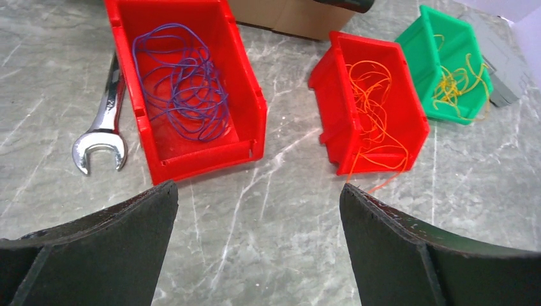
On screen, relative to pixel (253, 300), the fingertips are higher.
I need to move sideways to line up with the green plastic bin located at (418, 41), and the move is 0.249 m right.
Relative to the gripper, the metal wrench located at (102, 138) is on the left.
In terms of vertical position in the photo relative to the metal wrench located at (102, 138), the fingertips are further down.
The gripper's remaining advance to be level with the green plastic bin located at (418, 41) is 0.355 m.
